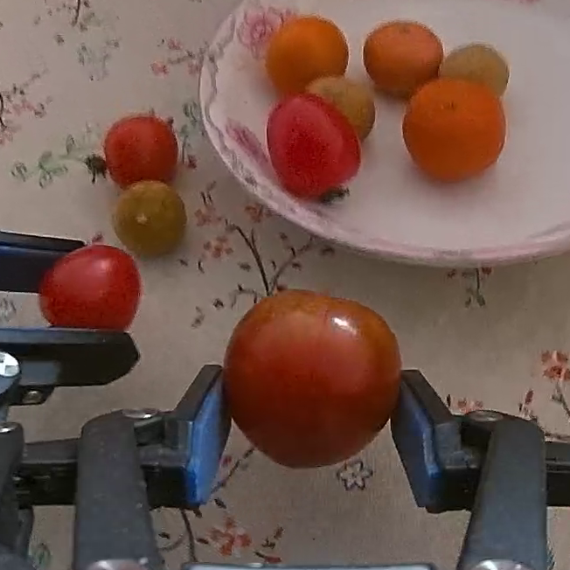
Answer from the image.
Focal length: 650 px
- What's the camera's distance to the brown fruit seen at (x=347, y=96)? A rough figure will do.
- 22 cm
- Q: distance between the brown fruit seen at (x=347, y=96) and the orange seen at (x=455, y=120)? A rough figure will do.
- 4 cm
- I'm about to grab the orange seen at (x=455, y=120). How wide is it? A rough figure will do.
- 3 cm
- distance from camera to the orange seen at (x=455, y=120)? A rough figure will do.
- 21 cm
